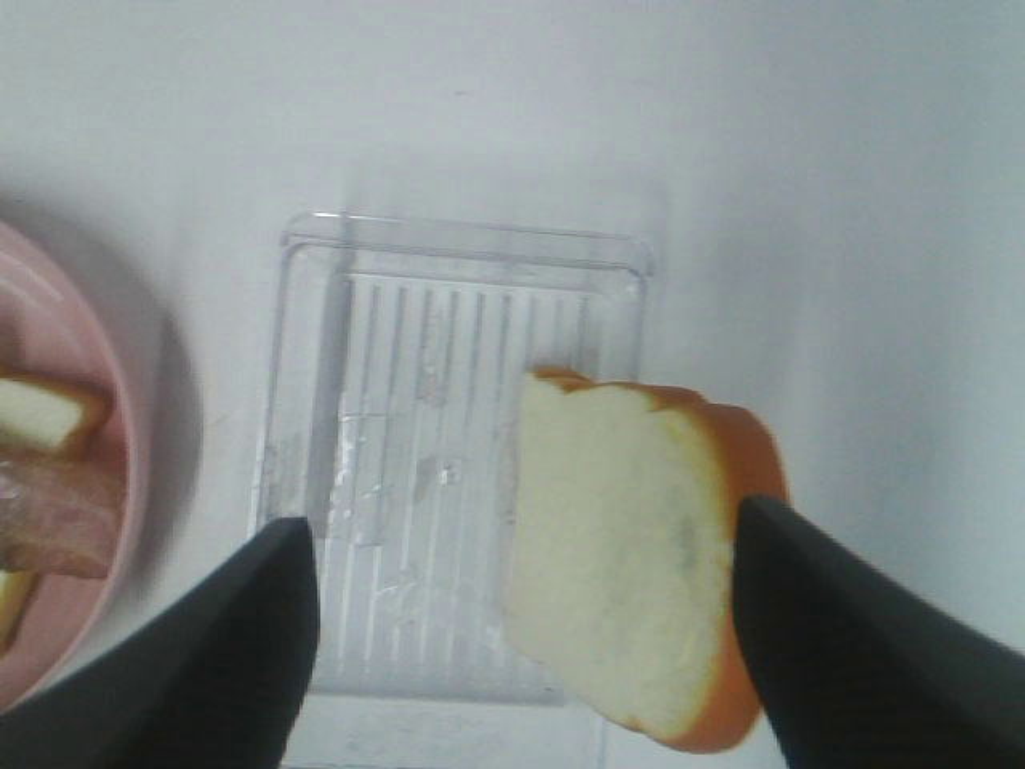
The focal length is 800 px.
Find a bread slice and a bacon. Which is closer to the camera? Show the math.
Bread slice: at (638, 473), depth ~ 24.2 cm
Bacon: at (58, 503), depth ~ 29.8 cm
Compare the depths: 24.2 < 29.8
Answer: bread slice
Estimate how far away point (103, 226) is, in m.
0.326
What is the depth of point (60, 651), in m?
0.307
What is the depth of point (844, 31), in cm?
33.5
